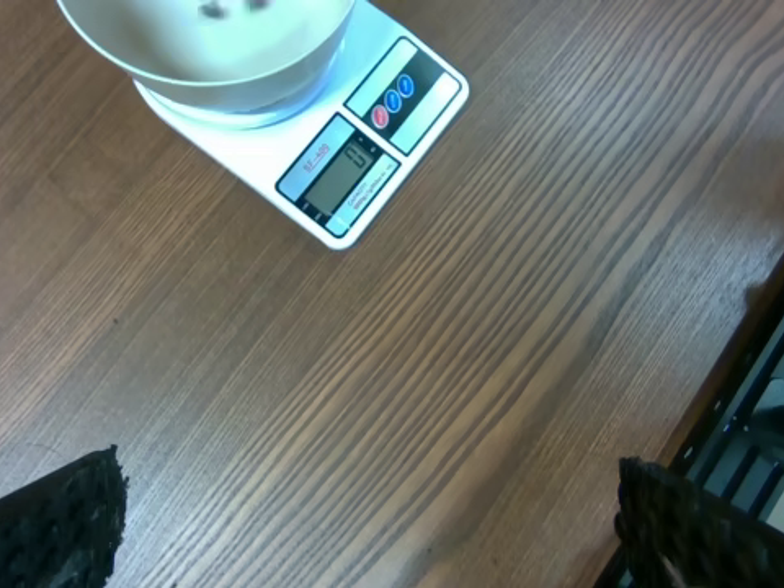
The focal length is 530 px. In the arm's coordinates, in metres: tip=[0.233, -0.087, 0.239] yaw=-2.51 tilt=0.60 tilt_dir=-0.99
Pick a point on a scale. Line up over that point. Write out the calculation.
Scale: at (327, 149)
Going straight down, the gripper lands at: (367, 402)
Offset right in the picture ≈ -0.028 m
Offset up in the picture ≈ 0.163 m
Picture right, in the arm's axes = (cos(yaw), sin(yaw)) = (cos(-2.51), sin(-2.51)) = (-0.807, -0.590)
Picture up, in the arm's axes = (-sin(yaw), cos(yaw)) = (0.590, -0.807)
Move = offset right × picture right + offset up × picture up = -0.028 × (-0.807, -0.590) + 0.163 × (0.590, -0.807) = (0.119, -0.115) m
New position = tip + move = (0.233, -0.087) + (0.119, -0.115) = (0.352, -0.202) m
Distance to move = √(0.119² + (-0.115)²) = 0.165 m
Lined up to begin with (within 0.02 m)? 0.165 ≥ 0.02, so no
